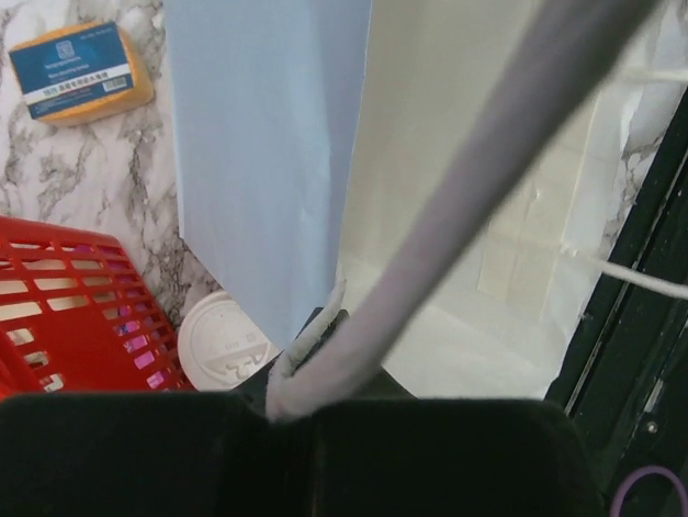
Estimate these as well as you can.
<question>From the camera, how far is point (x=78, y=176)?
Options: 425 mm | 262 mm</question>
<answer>425 mm</answer>
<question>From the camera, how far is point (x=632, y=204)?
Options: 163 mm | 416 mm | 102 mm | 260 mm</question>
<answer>416 mm</answer>
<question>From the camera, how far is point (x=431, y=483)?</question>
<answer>30 mm</answer>
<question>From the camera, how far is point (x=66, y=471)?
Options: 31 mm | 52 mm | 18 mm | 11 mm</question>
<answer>31 mm</answer>
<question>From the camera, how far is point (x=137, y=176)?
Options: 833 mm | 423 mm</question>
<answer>423 mm</answer>
